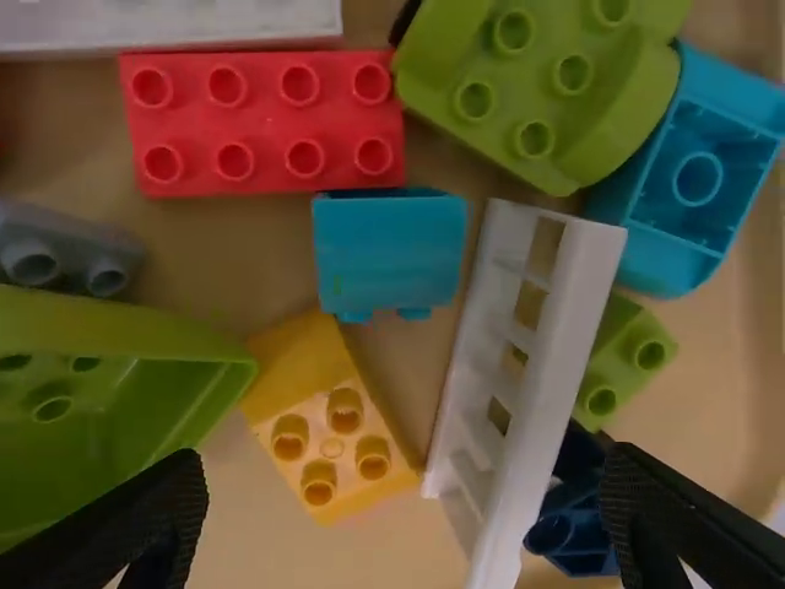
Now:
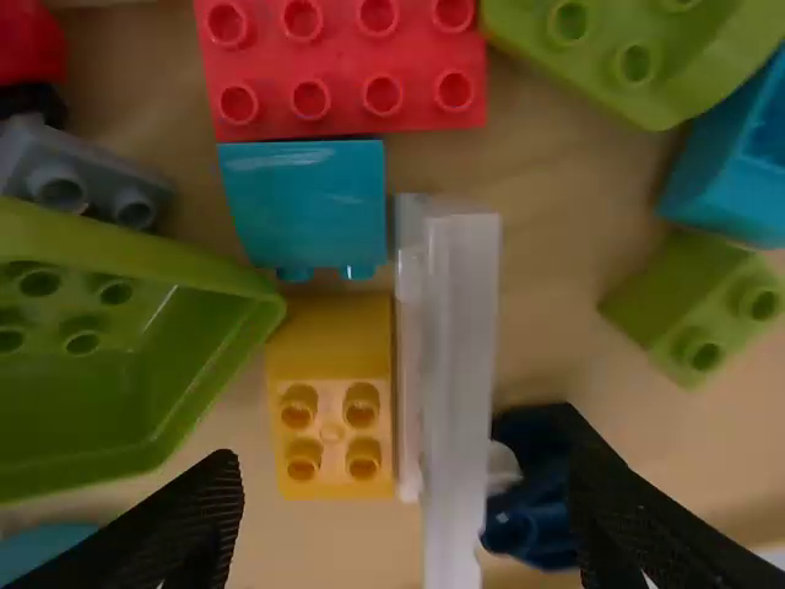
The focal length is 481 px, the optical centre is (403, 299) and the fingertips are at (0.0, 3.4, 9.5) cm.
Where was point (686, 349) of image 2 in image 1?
[587, 394]
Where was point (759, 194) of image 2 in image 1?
[648, 254]
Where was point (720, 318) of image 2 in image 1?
[615, 366]
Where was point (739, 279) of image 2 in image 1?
[630, 330]
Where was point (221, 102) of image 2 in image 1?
[146, 162]
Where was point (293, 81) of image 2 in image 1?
[218, 144]
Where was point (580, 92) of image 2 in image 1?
[489, 161]
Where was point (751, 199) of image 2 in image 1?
[641, 258]
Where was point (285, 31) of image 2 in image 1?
[209, 96]
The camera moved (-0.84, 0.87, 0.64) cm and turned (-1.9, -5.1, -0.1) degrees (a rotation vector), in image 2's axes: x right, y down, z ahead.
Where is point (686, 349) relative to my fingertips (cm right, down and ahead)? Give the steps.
Same point in image 1: (587, 394)
Lens distortion: small
Without the rotation = (587, 394) rotated by (1.9, 5.1, 0.1) degrees = (636, 381)
Disparity in x = 636 − 686 = -50 px
Pixels from centre = 636 − 403 = 233 px
Depth = (focal length × move right − pixels from centre × move ahead) ÷ disparity = (481 × (-0.84) − 233 × 0.64) ÷ (-50) = (-404.04 − 149.12) ÷ (-50) = -553.16 ÷ (-50) = 11.1 cm
Right of the camera = (x − centre x) × depth ÷ focal length = (686 − 403) × 11.1 ÷ 481 = 6.5 cm
Down from the camera = (y − centre y) × depth ÷ focal length = (349 − 299) × 11.1 ÷ 481 = 1.2 cm
Offset = (right, down, depth) − fingertips = (6.5, 1.2, 11.1) − (0.0, 3.4, 9.5) = (6.5, -2.2, 1.6) cm
Between the fingers? no
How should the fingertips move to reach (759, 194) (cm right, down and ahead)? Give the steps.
Same point in image 1: (648, 254)
Lens distortion: small
Without the rotation = (648, 254) rotated by (1.9, 5.1, 0.1) degrees = (706, 236)
Disparity in x = 706 − 759 = -53 px
Pixels from centre = 706 − 403 = 303 px
Depth = (focal length × move right − pixels from centre × move ahead) ÷ disparity = (481 × (-0.84) − 303 × 0.64) ÷ (-53) = (-404.04 − 193.92) ÷ (-53) = -597.96 ÷ (-53) = 11.3 cm
Right of the camera = (x − centre x) × depth ÷ focal length = (759 − 403) × 11.3 ÷ 481 = 8.4 cm
Down from the camera = (y − centre y) × depth ÷ focal length = (194 − 299) × 11.3 ÷ 481 = -2.5 cm
Offset = (right, down, depth) − fingertips = (8.4, -2.5, 11.3) − (0.0, 3.4, 9.5) = (8.4, -5.9, 1.8) cm
Between the fingers? no
